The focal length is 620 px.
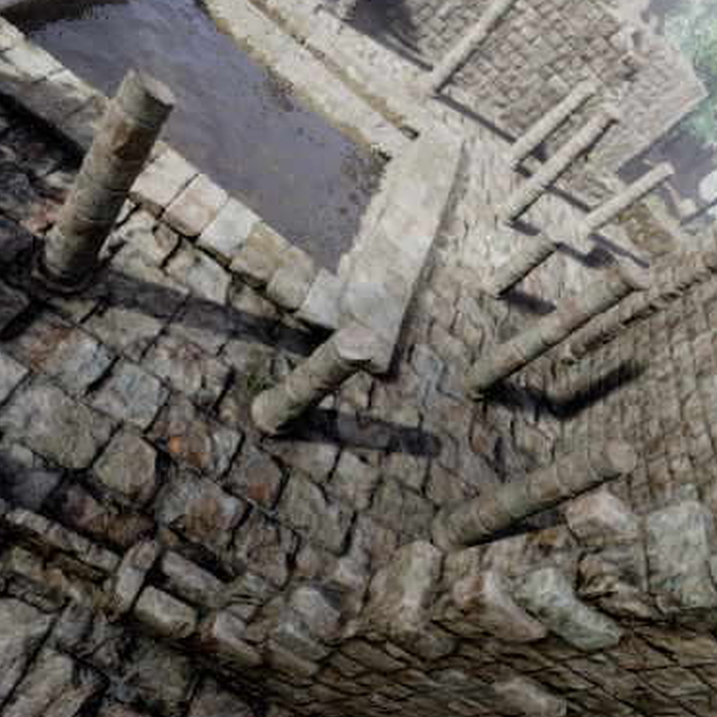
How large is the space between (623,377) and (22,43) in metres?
12.7

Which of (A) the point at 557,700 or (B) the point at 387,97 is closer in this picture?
(A) the point at 557,700

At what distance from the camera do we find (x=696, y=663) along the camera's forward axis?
4.46m

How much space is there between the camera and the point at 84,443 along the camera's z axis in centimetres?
736

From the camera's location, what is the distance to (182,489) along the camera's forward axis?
308 inches

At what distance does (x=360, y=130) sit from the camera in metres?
15.7

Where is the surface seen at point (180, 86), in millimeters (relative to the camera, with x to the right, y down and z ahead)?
(-3541, -5466, 12168)

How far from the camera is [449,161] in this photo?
16.3 m

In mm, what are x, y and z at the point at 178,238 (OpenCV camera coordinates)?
(-2833, -1917, 9759)

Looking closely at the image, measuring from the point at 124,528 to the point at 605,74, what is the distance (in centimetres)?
1986

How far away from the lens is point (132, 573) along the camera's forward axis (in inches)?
249

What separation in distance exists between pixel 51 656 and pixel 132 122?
17.3ft

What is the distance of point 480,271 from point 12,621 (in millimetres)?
11896

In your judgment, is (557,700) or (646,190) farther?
(646,190)

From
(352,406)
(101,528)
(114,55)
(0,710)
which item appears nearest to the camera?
(0,710)

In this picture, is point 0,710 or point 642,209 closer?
point 0,710

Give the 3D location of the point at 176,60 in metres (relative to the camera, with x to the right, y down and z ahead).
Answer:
(-3.72, -6.14, 12.50)

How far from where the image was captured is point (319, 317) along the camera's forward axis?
10.4 m

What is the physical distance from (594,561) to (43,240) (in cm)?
767

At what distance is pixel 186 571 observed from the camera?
22.1 feet

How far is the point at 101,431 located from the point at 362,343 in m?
3.32

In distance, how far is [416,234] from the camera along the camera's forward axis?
1352 centimetres

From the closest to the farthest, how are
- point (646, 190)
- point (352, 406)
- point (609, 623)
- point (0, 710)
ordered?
point (609, 623), point (0, 710), point (352, 406), point (646, 190)
